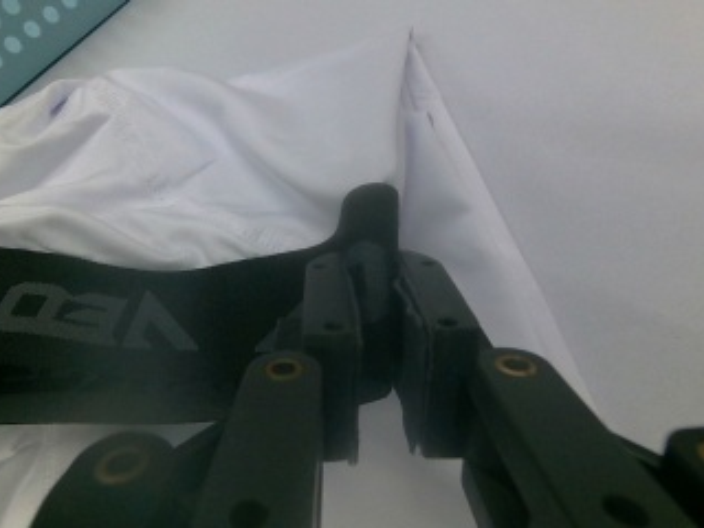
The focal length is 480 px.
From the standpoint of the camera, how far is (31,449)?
5.89 inches

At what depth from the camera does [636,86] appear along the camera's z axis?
16.3cm

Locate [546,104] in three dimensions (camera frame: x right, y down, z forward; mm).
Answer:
(68, -56, 170)

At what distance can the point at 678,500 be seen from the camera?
0.057m

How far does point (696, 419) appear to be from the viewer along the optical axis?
112mm

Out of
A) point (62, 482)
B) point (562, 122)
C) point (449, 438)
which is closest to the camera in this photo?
point (62, 482)

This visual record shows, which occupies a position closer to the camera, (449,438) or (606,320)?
(449,438)

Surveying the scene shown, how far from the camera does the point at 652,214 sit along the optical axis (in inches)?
5.50

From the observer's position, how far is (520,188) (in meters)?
0.156

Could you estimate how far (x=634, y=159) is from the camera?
150 mm

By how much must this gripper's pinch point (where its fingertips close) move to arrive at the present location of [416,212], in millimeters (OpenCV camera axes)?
(19, -24, 49)

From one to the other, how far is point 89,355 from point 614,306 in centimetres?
12.9

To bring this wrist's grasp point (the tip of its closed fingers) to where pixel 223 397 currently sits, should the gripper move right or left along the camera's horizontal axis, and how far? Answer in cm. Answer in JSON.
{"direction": "left", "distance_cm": 3.1}

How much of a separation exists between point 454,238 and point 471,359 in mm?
82

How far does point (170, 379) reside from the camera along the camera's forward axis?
10.0 cm

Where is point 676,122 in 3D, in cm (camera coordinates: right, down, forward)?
(10.0, -4.4, 15.3)

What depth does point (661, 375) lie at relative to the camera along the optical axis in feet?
0.389

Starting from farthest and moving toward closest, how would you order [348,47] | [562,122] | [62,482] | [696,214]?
[348,47] > [562,122] > [696,214] > [62,482]

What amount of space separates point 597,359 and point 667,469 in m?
0.070

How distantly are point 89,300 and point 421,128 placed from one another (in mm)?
128

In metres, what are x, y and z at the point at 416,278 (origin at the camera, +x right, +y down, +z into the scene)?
(0.012, 0.003, 0.092)

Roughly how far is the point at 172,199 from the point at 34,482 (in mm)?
108

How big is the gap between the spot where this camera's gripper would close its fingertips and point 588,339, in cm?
6.2

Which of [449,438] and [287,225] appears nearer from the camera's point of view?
[449,438]

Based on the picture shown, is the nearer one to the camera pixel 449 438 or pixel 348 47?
pixel 449 438

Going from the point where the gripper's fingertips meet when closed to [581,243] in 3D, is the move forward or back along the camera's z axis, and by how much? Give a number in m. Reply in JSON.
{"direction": "forward", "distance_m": 0.028}

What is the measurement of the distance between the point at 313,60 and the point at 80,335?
16.4 centimetres
